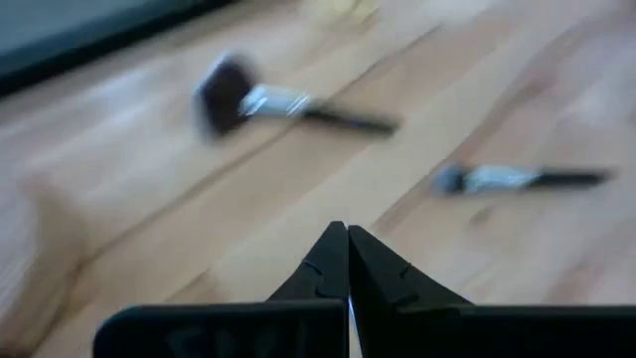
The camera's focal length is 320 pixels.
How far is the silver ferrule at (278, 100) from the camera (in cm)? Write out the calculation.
Physical size ~ 5.3 cm
Opposite edges: (242, 100), (310, 100)
Size in the image = 310 - 242 = 68 px
Distance = focal length * physical size / size in the image = 320 * 5.3 / 68 = 24.9 cm
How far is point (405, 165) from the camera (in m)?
0.240
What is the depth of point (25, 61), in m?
0.220
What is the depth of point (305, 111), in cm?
24.0
